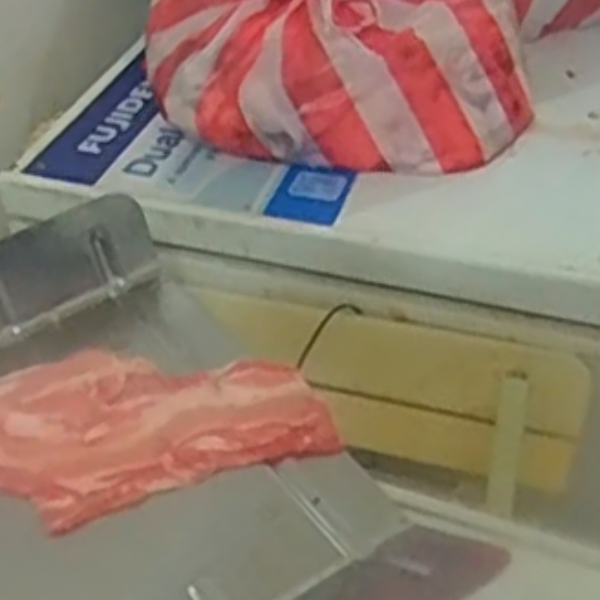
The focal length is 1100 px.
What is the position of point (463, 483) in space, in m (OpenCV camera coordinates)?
(0.135, 0.152, 0.908)

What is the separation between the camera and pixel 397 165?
3.075 feet

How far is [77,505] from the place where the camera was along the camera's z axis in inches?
21.46

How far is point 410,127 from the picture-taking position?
0.921m

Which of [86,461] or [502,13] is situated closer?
[86,461]

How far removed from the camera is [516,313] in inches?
33.92

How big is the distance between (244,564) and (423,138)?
0.498m

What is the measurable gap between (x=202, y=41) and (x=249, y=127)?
0.090 metres

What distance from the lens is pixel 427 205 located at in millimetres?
893

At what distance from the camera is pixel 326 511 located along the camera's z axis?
0.542 m

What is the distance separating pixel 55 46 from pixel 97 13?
7.0cm

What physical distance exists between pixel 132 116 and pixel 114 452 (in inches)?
21.33

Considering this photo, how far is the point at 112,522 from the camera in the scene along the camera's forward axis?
540mm

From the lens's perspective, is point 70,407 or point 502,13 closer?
point 70,407

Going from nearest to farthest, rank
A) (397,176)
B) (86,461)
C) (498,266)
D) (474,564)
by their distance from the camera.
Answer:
(474,564)
(86,461)
(498,266)
(397,176)

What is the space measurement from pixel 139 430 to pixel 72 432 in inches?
1.40

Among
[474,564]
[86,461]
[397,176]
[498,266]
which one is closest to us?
[474,564]

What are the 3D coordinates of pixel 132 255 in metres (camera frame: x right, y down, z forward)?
(-0.103, -0.027, 0.671)

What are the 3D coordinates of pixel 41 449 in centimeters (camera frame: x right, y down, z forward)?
(-13.4, 7.7, 56.5)

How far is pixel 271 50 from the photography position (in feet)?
3.001

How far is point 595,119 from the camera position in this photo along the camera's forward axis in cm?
99.1

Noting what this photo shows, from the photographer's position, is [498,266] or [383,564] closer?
[383,564]

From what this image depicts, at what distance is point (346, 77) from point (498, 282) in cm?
21.1
